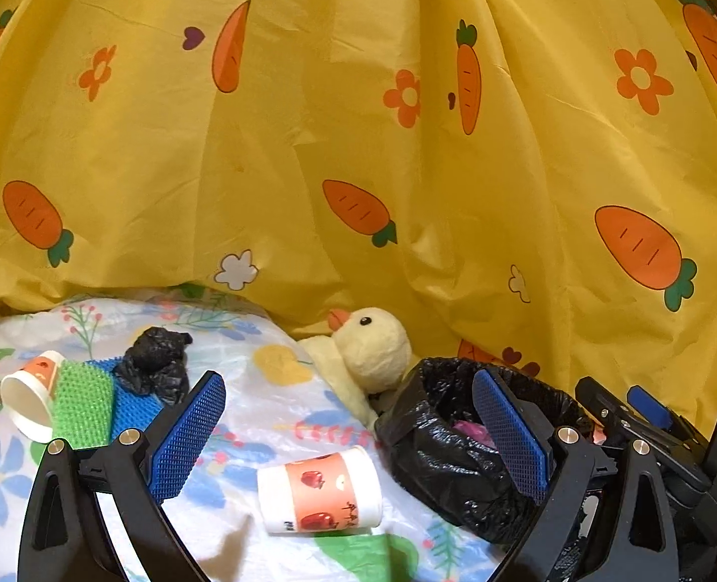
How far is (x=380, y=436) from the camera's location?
0.900 ft

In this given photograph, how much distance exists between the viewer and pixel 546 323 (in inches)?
15.45

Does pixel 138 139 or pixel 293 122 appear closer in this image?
pixel 138 139

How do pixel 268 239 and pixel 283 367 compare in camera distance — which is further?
pixel 268 239

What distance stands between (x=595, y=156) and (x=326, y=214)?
17.18 inches

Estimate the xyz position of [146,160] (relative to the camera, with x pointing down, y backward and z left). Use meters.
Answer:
(-0.152, -0.270, 0.246)

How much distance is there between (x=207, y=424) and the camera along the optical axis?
91 millimetres

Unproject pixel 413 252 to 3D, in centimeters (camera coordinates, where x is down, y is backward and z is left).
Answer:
(-6.4, -49.4, -9.1)

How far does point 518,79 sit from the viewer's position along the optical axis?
281 millimetres

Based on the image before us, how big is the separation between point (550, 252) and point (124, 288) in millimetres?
611

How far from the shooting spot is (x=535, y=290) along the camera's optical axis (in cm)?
39.2

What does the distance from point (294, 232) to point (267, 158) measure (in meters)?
0.13

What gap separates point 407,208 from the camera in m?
0.46

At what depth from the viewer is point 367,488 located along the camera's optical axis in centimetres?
17.6

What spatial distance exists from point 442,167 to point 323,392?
383mm

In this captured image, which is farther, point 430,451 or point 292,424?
point 292,424

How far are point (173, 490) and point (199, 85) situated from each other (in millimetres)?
369

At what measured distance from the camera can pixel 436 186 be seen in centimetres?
46.9

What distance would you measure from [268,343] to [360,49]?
438 millimetres

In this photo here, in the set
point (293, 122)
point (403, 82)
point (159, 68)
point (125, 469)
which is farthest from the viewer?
point (293, 122)

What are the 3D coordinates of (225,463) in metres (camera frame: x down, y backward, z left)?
(0.155, -0.223, 0.118)

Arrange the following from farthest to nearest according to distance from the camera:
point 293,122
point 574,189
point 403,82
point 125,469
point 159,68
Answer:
point 293,122 → point 403,82 → point 574,189 → point 159,68 → point 125,469

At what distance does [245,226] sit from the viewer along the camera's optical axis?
0.40 meters
